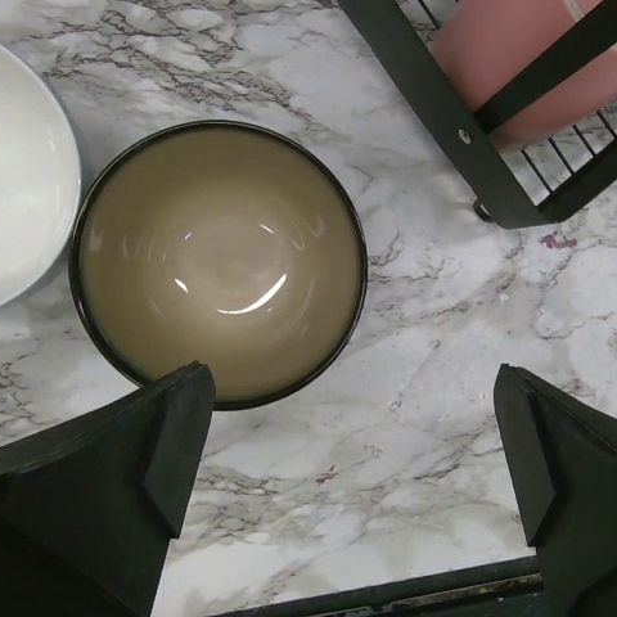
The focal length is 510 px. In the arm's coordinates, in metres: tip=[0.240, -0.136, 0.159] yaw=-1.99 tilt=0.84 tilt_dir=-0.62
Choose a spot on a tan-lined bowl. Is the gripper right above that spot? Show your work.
Tan-lined bowl: pixel (219, 250)
Where the gripper would land: (322, 346)
Gap right in the picture ~ -0.049 m
Gap up in the picture ~ 0.046 m
Picture right, in the arm's axes = (cos(yaw), sin(yaw)) = (cos(-1.99), sin(-1.99)) = (-0.407, -0.913)
Picture up, in the arm's axes = (-sin(yaw), cos(yaw)) = (0.913, -0.407)
Move = gap right * picture right + gap up * picture up = -0.049 * (-0.407, -0.913) + 0.046 * (0.913, -0.407) = (0.062, 0.026) m
Target = tip + move = (0.240, -0.136) + (0.062, 0.026) = (0.302, -0.110) m
Length of the move = sqrt(0.062**2 + 0.026**2) = 0.067 m
Lined up (within 0.02 m)? 0.067 >= 0.02, so no
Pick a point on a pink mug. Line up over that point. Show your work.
Pink mug: pixel (490, 39)
Where the gripper would land: (322, 346)
Gap right in the picture ~ 0.066 m
Gap up in the picture ~ 0.128 m
Picture right, in the arm's axes = (cos(yaw), sin(yaw)) = (cos(-1.99), sin(-1.99)) = (-0.407, -0.913)
Picture up, in the arm's axes = (-sin(yaw), cos(yaw)) = (0.913, -0.407)
Move = gap right * picture right + gap up * picture up = 0.066 * (-0.407, -0.913) + 0.128 * (0.913, -0.407) = (0.090, -0.112) m
Target = tip + move = (0.240, -0.136) + (0.090, -0.112) = (0.330, -0.248) m
Length of the move = sqrt(0.090**2 + (-0.112)**2) = 0.144 m
Lined up before the move (within 0.02 m)? 0.144 >= 0.02, so no
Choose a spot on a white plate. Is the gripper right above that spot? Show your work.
White plate: pixel (18, 147)
Where the gripper would land: (322, 346)
Gap right in the picture ~ -0.140 m
Gap up in the picture ~ 0.094 m
Picture right, in the arm's axes = (cos(yaw), sin(yaw)) = (cos(-1.99), sin(-1.99)) = (-0.407, -0.913)
Picture up, in the arm's axes = (-sin(yaw), cos(yaw)) = (0.913, -0.407)
Move = gap right * picture right + gap up * picture up = -0.140 * (-0.407, -0.913) + 0.094 * (0.913, -0.407) = (0.143, 0.090) m
Target = tip + move = (0.240, -0.136) + (0.143, 0.090) = (0.383, -0.046) m
Length of the move = sqrt(0.143**2 + 0.090**2) = 0.169 m
Lined up (within 0.02 m)? 0.169 >= 0.02, so no
